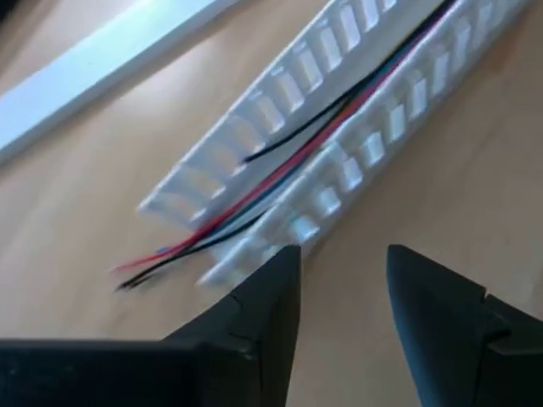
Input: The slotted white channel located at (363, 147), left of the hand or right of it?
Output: Compared with the jaws, the slotted white channel located at (363, 147) is off to the right.
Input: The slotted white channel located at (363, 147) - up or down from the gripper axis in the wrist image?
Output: For the fingers to point right at the slotted white channel located at (363, 147), the wrist-cam view says move up.
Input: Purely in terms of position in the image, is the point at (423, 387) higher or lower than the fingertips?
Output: In the image, the point at (423, 387) appears lower than the fingertips.
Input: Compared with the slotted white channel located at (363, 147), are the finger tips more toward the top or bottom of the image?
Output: The finger tips are closer to the bottom edge than the slotted white channel located at (363, 147).
